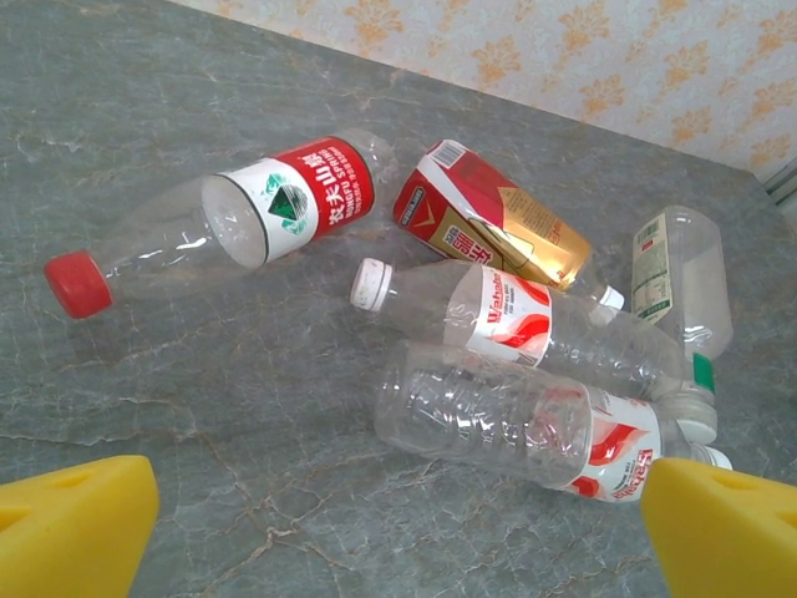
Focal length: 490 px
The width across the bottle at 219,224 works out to six centimetres.
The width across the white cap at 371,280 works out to two centimetres.
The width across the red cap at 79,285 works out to two centimetres.
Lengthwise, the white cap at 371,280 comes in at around three centimetres.
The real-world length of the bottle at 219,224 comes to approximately twenty-two centimetres.
